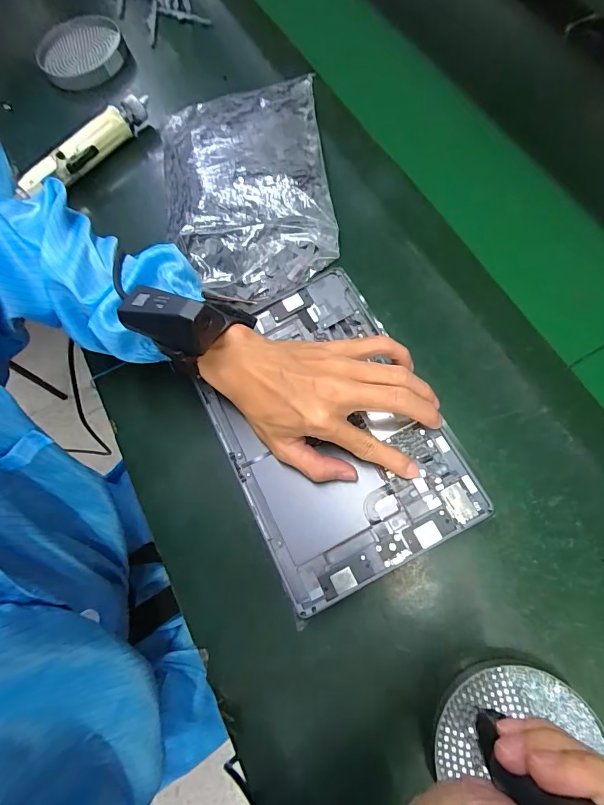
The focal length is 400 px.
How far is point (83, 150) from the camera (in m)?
0.458
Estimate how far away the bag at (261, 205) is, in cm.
43.9
